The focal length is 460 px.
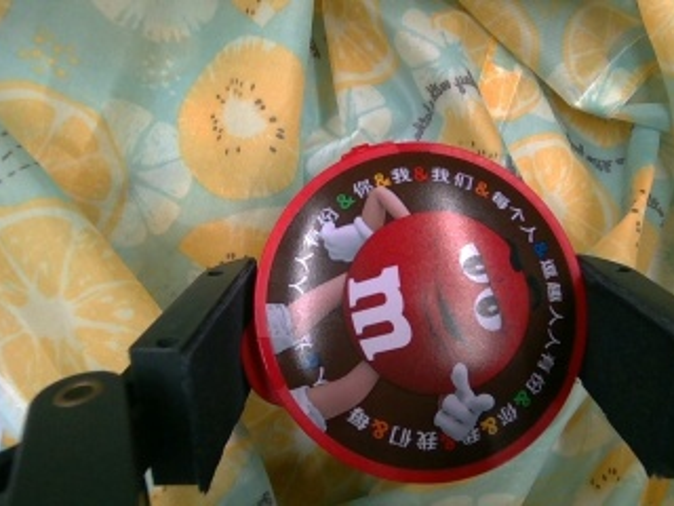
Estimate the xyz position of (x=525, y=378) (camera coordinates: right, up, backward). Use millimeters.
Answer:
(35, -23, -82)

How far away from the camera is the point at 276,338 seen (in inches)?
3.26

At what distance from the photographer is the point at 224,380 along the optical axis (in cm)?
7.8

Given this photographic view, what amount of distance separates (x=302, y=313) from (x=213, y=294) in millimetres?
16

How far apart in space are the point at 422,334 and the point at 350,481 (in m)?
0.070

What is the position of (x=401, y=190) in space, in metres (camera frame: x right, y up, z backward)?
(0.012, 0.012, -0.086)

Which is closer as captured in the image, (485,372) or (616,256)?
(485,372)

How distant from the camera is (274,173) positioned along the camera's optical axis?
13.7cm

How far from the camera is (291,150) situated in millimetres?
137

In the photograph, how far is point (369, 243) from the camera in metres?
0.085

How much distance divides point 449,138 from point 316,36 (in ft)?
0.199

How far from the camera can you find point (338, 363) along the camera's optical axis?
0.270ft

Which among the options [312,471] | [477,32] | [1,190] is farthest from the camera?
[477,32]

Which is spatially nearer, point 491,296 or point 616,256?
point 491,296

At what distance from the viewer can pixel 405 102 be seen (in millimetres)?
155

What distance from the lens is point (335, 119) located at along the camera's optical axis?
15.4 cm

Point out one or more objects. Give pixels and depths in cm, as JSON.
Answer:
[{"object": "round red candy tin", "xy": [418, 317], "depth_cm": 8.3}, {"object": "crumpled cloth bag", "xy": [192, 117], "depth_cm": 14.4}]

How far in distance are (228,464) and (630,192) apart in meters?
0.144
